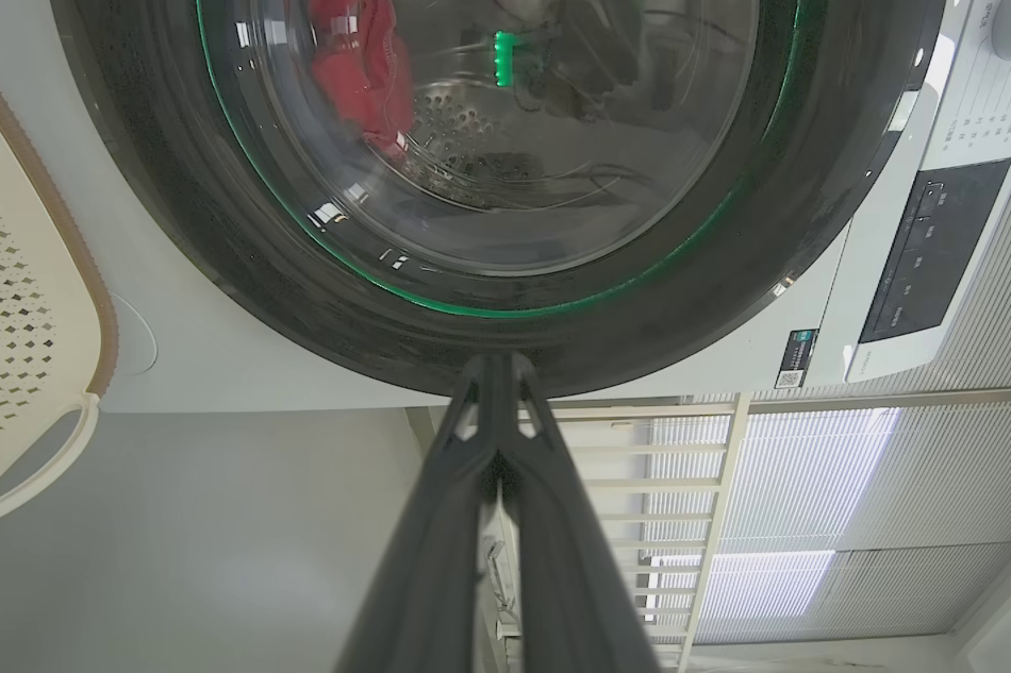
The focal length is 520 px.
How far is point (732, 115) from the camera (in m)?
0.343
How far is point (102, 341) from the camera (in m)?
0.417
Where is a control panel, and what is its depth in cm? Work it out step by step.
Location: (929, 249)
Edge pixels: (896, 336), (965, 165)
Size in the image = √((965 − 896)² + (336 − 165)²) = 184 px
Physical size ≈ 13.1 cm
Distance from the camera = focal length × physical size ÷ size in the image = 520 × 13.1 ÷ 184 = 37.0 cm
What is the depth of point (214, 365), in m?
0.460
